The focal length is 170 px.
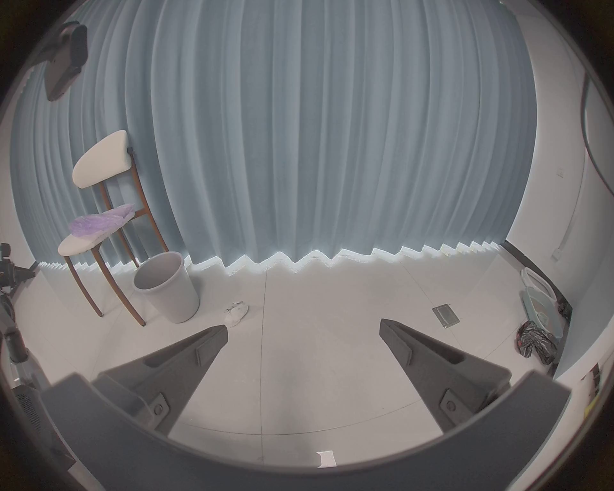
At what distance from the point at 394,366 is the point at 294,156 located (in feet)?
2.762

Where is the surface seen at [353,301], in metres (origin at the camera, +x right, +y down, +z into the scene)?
(0.203, 0.239, 0.692)

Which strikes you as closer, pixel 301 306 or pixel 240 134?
pixel 240 134

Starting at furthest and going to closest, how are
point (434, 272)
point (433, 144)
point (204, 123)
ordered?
point (434, 272)
point (433, 144)
point (204, 123)

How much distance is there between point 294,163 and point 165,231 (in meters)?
0.772

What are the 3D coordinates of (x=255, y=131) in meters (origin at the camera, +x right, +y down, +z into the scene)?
(-0.195, -0.438, 0.543)

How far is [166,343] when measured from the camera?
48.5 cm

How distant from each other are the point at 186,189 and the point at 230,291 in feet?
1.731

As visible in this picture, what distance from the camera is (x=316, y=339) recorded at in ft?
1.826

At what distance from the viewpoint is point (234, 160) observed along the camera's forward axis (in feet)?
1.966

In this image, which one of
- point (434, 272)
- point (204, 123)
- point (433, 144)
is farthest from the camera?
point (434, 272)

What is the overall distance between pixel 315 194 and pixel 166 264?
73.7 centimetres

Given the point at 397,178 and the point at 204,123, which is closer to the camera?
the point at 204,123

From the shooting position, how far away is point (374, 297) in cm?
70.5

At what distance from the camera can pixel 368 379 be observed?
429 mm

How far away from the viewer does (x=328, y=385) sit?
0.422 meters

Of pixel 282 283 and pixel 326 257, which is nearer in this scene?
pixel 282 283

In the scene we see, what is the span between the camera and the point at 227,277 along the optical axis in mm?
810

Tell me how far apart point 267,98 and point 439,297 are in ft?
3.792

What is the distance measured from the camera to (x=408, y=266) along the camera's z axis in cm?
86.0

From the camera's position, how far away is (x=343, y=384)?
16.61 inches

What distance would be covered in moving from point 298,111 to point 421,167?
61.5 cm

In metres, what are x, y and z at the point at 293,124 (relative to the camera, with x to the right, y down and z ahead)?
(-0.047, -0.444, 0.525)
